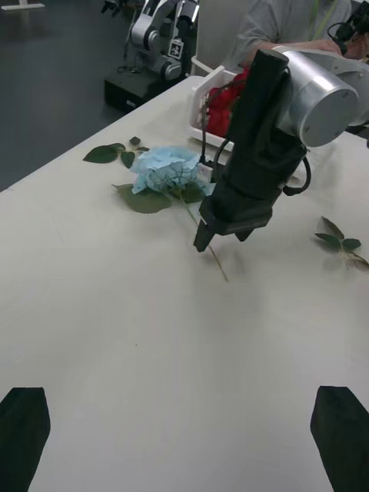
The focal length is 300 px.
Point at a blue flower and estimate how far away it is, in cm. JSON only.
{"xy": [161, 167], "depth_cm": 53.4}
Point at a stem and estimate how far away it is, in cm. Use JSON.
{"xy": [217, 260], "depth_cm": 52.8}
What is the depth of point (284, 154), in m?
0.35
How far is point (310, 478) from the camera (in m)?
0.34
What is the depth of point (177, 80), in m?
2.48
